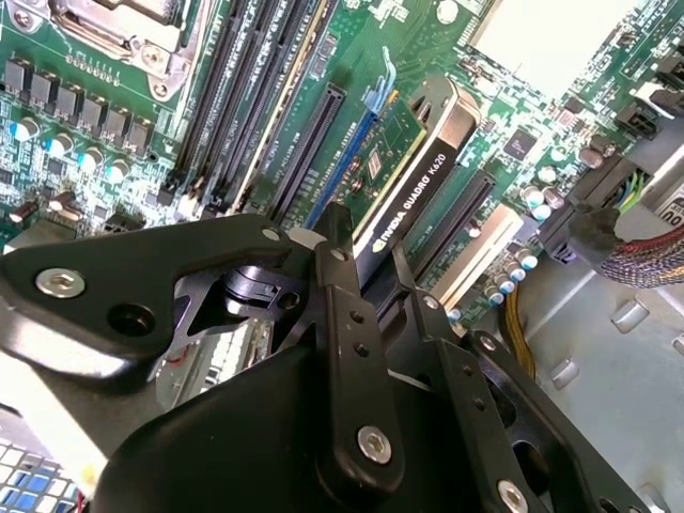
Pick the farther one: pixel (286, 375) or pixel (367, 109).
pixel (367, 109)
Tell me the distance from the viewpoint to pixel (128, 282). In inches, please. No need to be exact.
3 inches
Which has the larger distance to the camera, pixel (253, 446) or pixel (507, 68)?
pixel (507, 68)
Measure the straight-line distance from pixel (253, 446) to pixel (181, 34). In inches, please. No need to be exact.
7 inches
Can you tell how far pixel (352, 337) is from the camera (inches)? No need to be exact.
3 inches
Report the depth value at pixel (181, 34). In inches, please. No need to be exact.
7 inches
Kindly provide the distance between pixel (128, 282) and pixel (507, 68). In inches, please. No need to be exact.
7 inches
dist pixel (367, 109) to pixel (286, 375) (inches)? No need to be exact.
6 inches
